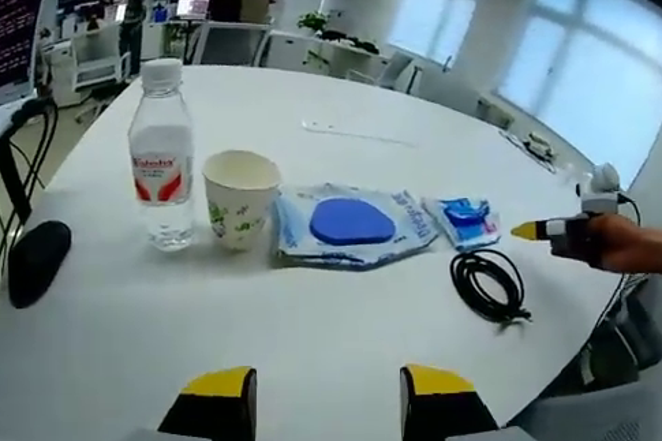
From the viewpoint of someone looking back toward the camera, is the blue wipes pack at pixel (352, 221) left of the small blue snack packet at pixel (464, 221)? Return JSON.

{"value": "no"}

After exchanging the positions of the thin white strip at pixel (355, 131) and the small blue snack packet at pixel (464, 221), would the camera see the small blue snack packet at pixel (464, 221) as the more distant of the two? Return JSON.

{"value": "yes"}

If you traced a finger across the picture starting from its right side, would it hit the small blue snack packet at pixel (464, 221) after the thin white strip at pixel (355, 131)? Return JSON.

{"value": "no"}

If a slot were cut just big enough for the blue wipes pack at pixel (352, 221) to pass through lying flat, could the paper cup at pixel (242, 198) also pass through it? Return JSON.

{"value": "yes"}

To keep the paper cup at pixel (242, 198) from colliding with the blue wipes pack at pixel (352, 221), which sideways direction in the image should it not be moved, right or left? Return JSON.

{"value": "right"}

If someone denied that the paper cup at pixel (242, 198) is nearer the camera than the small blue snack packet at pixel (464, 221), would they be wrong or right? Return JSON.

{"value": "wrong"}

